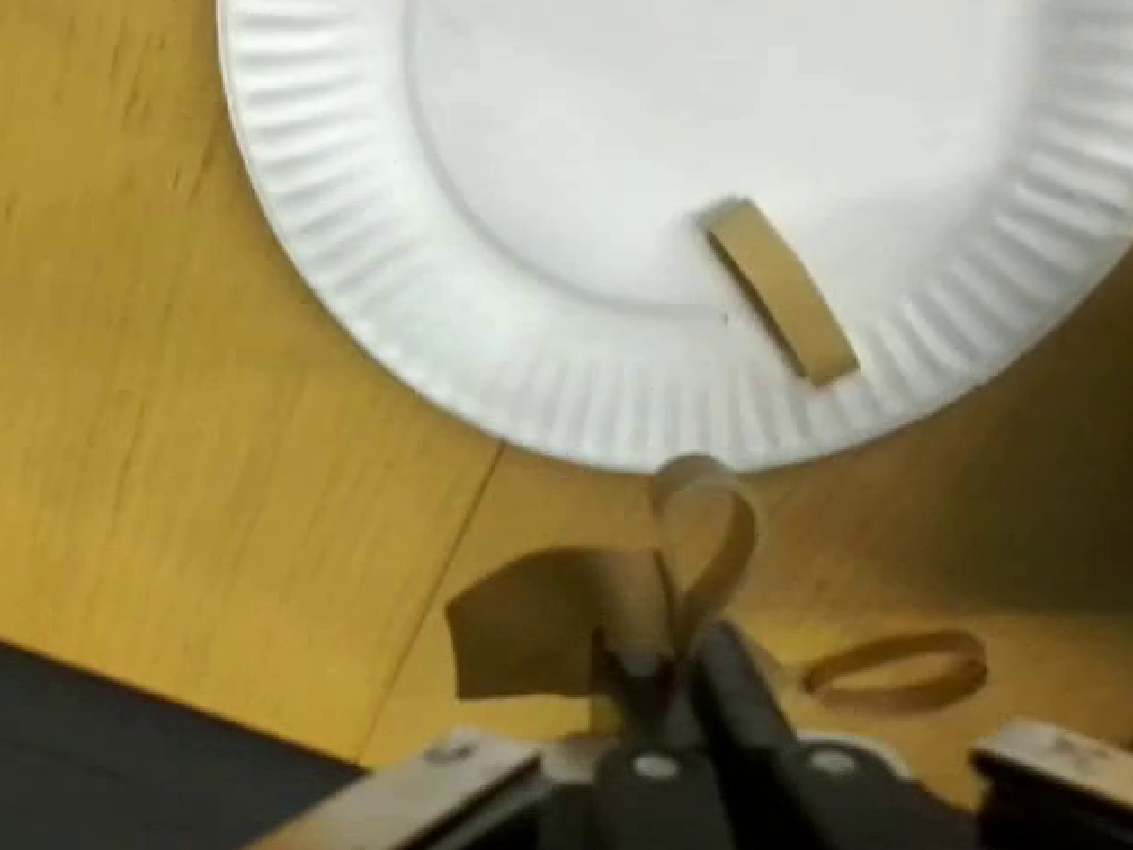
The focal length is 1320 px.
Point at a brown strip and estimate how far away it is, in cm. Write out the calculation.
Pixel: (759, 259)
Endpoints: (723, 206), (839, 376)
Apparent span = √((839 - 723)² + (376 - 206)²) = 206 px
Physical span ≈ 5.5 cm
Depth = focal length × physical span / apparent span = 1320 × 5.5 / 206 = 35.2 cm
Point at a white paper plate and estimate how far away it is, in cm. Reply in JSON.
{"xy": [511, 88], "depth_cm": 32.7}
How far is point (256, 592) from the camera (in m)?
0.45
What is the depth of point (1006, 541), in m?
0.39
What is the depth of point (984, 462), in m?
0.37
